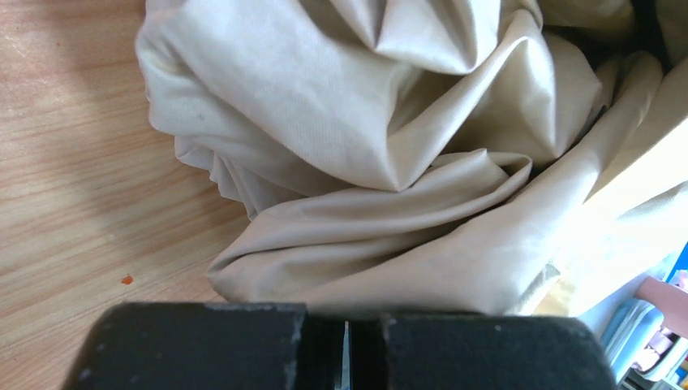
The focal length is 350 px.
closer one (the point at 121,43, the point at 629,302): the point at 121,43
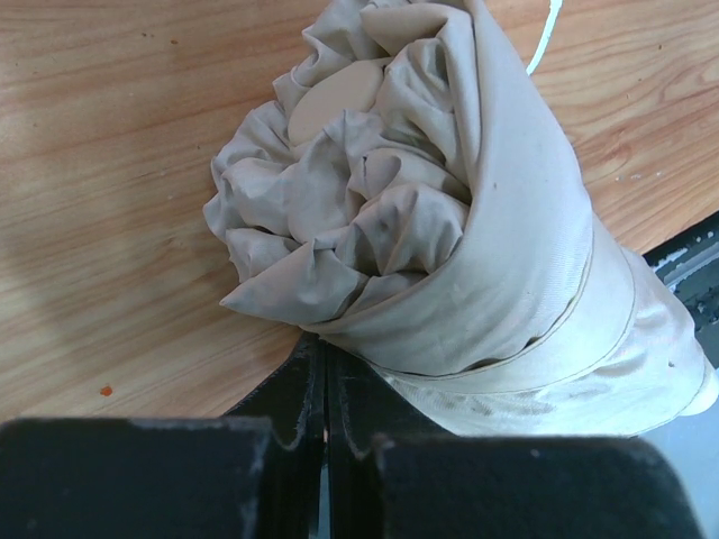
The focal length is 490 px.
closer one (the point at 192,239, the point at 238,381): the point at 192,239
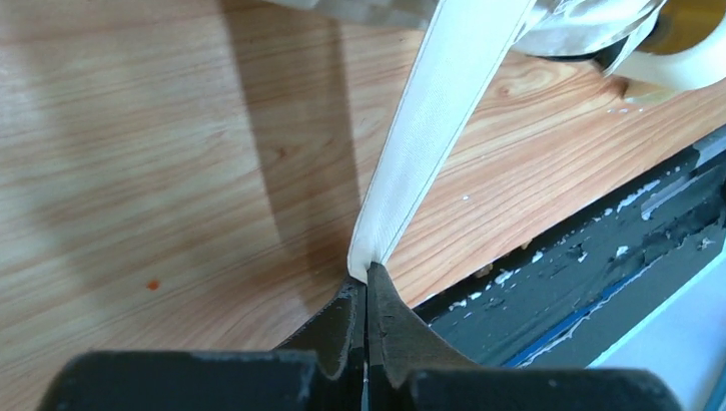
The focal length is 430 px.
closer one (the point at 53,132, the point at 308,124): the point at 53,132
